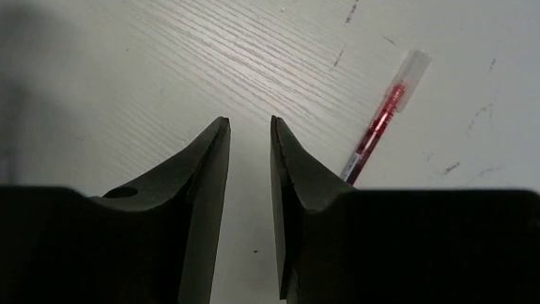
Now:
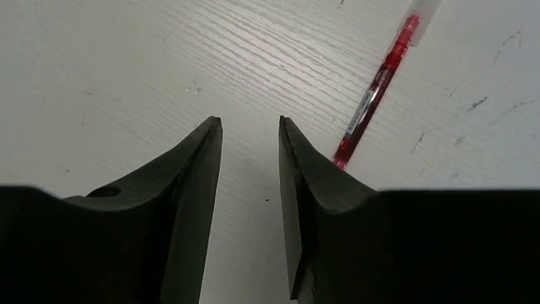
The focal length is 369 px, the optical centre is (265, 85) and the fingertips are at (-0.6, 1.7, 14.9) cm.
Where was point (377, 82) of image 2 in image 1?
[363, 146]
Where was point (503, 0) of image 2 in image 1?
[479, 75]
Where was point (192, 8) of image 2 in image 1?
[191, 61]
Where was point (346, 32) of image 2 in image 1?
[337, 94]
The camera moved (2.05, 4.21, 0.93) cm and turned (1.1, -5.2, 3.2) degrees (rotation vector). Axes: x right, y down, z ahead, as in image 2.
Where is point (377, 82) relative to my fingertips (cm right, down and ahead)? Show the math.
Same point in image 1: (363, 146)
Lens distortion: small
With the camera's turn undone = (363, 146) rotated by (-1.1, 5.2, -3.2) degrees = (404, 149)
Disparity in y = 149 − 82 = 67 px
Pixels from centre = 149 − 85 = 64 px
Depth = (focal length × move down − pixels from centre × move ahead) ÷ disparity = (369 × 4.21 − 64 × 0.93) ÷ 67 = (1553.49 − 59.52) ÷ 67 = 1493.97 ÷ 67 = 22.3 cm
Right of the camera = (x − centre x) × depth ÷ focal length = (377 − 265) × 22.3 ÷ 369 = 6.8 cm
Down from the camera = (y − centre y) × depth ÷ focal length = (82 − 85) × 22.3 ÷ 369 = -0.2 cm
From the fingertips = (right, down, depth) − fingertips = (6.8, -0.2, 22.3) − (-0.6, 1.7, 14.9) = (7.4, -1.9, 7.4) cm
If I closed now, would that point be between the fingertips? no
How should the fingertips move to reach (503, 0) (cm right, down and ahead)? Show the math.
Same point in image 1: (479, 75)
Lens distortion: small
With the camera's turn undone = (479, 75) rotated by (-1.1, 5.2, -3.2) degrees = (525, 68)
Disparity in y = 68 − 0 = 68 px
Pixels from centre = 68 − 85 = -17 px
Depth = (focal length × move down − pixels from centre × move ahead) ÷ disparity = (369 × 4.21 − (-17) × 0.93) ÷ 68 = (1553.49 − (-15.81)) ÷ 68 = 1569.3 ÷ 68 = 23.1 cm
Right of the camera ≈ 15.2 cm
Down from the camera ≈ -5.4 cm
From the fingertips = (right, down, depth) − fingertips = (15.2, -5.4, 23.1) − (-0.6, 1.7, 14.9) = (15.8, -7.1, 8.2) cm
If I closed now, would that point be between the fingertips? no
